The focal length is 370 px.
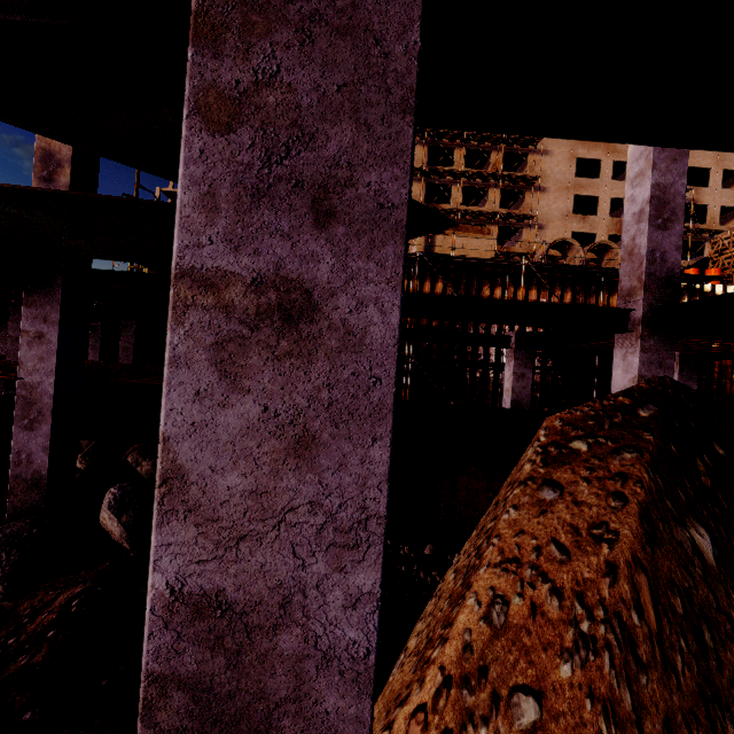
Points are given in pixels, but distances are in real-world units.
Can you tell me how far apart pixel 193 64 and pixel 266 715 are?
1.70m

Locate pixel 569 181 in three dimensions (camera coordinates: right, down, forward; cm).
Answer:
(2182, -1997, 3956)

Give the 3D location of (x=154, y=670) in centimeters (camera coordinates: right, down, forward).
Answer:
(-55, 78, 95)

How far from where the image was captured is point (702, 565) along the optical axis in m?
2.24

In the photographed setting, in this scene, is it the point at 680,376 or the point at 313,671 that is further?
the point at 680,376

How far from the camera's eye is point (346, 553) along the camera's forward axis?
37.6 inches

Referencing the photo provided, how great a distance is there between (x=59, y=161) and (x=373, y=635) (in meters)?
8.09

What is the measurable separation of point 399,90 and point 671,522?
2.86 metres

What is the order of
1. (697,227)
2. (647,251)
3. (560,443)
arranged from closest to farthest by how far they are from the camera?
(560,443)
(647,251)
(697,227)

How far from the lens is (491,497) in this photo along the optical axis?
902cm

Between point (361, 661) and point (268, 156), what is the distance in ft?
4.38

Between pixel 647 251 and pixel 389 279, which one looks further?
pixel 647 251

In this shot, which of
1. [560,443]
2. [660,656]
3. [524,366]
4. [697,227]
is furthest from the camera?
[697,227]

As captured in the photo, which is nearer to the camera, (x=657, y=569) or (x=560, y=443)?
(x=657, y=569)

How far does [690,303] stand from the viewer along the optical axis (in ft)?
17.6

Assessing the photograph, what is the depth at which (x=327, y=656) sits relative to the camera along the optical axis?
953 millimetres

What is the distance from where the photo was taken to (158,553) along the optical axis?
0.95 meters

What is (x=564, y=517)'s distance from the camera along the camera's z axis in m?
2.40

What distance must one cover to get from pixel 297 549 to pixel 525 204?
151ft

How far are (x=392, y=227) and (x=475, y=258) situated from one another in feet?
45.9

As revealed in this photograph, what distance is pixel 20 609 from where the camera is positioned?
12.1 ft

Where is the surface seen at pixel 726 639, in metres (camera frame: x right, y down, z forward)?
(2.03, 1.54, 2.07)

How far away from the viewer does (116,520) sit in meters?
5.96
